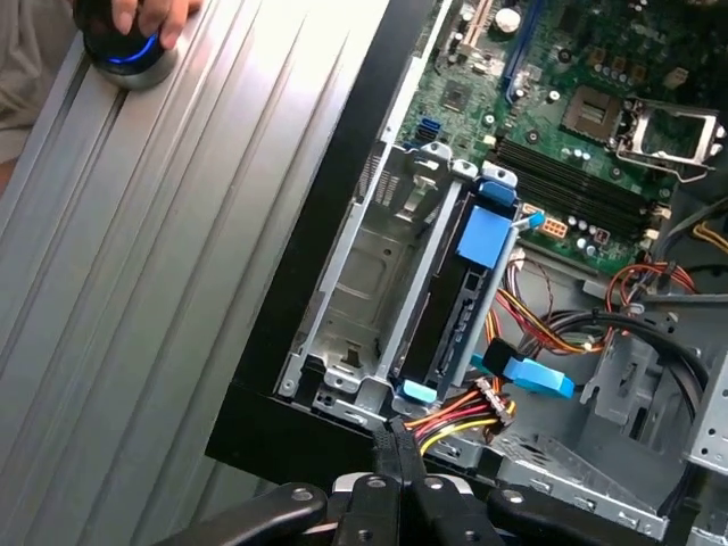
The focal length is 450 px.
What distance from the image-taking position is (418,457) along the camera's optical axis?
5.43 inches

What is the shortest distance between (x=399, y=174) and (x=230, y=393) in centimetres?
15.2

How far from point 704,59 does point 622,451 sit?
1.066ft

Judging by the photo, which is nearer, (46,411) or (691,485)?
(691,485)

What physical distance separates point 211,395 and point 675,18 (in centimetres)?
49.8

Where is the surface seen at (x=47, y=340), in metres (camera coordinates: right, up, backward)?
(-0.264, -0.051, -0.370)

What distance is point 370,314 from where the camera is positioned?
373 mm

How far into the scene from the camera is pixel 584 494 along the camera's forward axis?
208 millimetres

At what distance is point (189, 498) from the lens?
1.212 ft

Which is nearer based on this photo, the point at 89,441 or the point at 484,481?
the point at 484,481

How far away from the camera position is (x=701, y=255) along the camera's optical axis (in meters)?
0.376

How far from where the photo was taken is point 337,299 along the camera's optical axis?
0.372 m

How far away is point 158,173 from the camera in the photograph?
1.242ft

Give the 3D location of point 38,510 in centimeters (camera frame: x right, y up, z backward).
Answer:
(-26.7, -18.9, -36.5)

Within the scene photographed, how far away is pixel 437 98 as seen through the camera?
14.41 inches

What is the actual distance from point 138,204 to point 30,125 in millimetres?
237

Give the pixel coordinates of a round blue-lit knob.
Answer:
[129, 59]

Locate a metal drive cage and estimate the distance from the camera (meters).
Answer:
[375,274], 0.374 meters

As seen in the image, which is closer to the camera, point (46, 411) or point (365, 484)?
point (365, 484)

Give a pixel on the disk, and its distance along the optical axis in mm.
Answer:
(446, 313), 225 mm
